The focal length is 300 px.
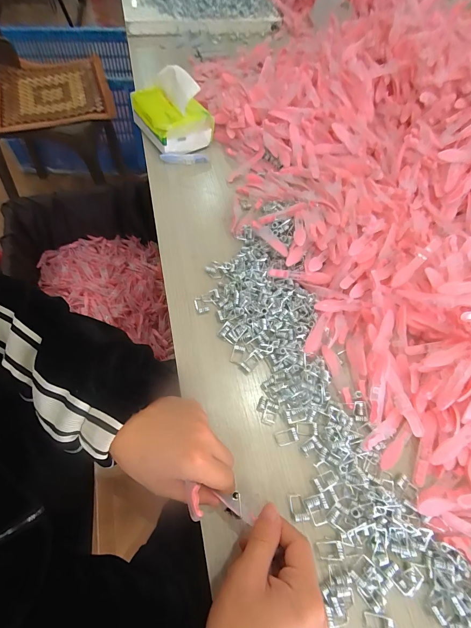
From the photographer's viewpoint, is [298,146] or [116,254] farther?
[116,254]

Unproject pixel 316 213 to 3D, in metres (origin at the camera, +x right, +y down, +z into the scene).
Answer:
(0.106, -0.128, 0.447)

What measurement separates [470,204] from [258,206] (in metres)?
0.30

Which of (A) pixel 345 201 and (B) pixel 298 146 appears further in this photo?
(B) pixel 298 146

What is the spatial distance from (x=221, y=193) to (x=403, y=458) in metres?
0.43

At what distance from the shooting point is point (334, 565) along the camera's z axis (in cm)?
25.2

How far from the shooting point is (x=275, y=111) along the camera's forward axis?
21.21 inches

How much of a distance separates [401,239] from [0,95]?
4.681 feet

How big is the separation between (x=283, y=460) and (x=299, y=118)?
1.661 feet

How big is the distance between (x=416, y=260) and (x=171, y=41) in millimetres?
735

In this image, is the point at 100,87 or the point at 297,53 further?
the point at 100,87

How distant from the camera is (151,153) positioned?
52.6 centimetres

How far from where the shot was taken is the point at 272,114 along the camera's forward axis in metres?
0.54

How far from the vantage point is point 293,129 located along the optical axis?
0.53m

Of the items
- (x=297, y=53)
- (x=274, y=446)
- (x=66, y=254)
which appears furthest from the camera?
(x=66, y=254)

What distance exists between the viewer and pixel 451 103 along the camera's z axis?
0.51 meters

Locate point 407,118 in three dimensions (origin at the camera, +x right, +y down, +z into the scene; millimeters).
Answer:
(262, -294, 549)

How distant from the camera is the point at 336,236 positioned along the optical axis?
1.384 feet

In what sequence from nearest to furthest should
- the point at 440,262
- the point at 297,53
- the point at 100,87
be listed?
the point at 440,262 < the point at 297,53 < the point at 100,87

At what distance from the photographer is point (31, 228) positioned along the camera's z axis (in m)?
0.98

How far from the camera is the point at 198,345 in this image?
357 millimetres

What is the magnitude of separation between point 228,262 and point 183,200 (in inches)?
5.85

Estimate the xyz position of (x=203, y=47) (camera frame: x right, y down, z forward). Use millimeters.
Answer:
(-80, -575, 756)
